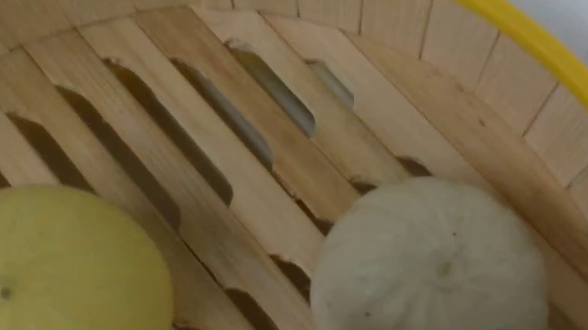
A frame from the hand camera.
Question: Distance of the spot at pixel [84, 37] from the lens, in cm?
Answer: 19.6 cm

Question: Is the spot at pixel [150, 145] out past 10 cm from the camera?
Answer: Yep

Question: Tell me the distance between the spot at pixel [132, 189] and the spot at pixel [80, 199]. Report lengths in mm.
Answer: 27 mm

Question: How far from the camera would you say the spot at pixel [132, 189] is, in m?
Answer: 0.183 m

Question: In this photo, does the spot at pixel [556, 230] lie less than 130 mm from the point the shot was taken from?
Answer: Nope

